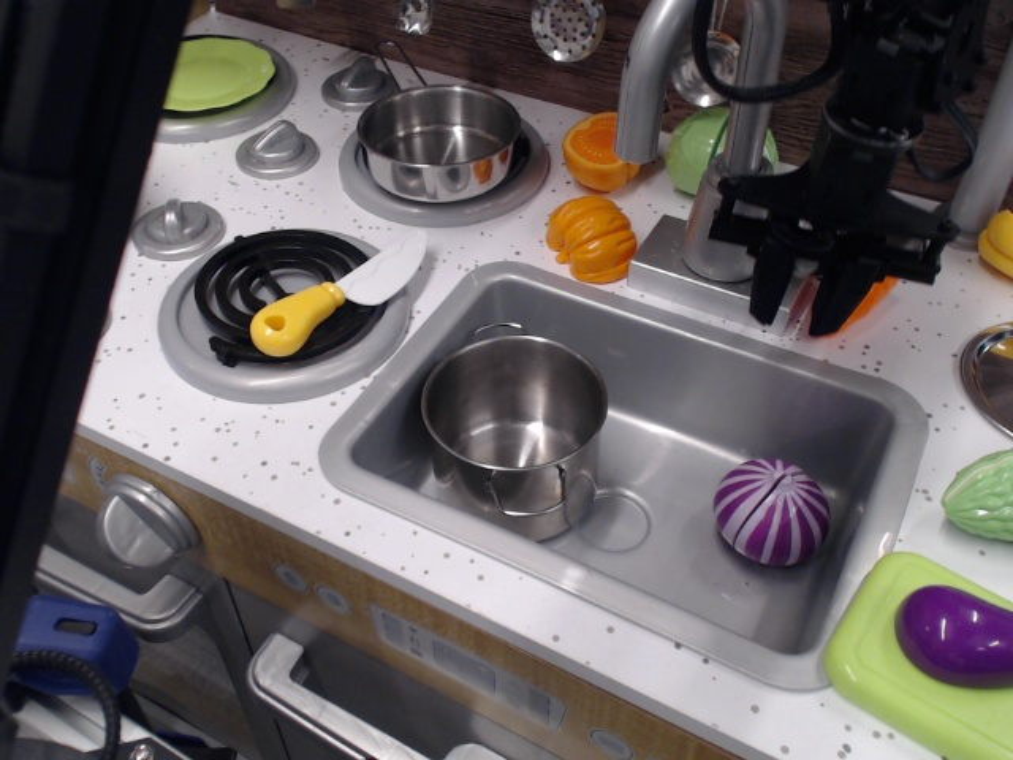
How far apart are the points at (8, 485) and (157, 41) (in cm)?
8.2
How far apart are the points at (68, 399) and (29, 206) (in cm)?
3.9
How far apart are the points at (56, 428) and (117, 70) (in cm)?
6.5
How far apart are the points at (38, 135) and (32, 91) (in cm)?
0.6
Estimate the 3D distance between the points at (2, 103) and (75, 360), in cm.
4.3
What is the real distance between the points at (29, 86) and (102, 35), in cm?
1.3
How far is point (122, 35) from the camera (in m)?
0.138
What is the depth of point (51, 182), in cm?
14.3
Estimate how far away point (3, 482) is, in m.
0.168
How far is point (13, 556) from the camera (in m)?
0.179
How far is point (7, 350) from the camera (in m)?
0.154
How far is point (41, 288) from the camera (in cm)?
15.2
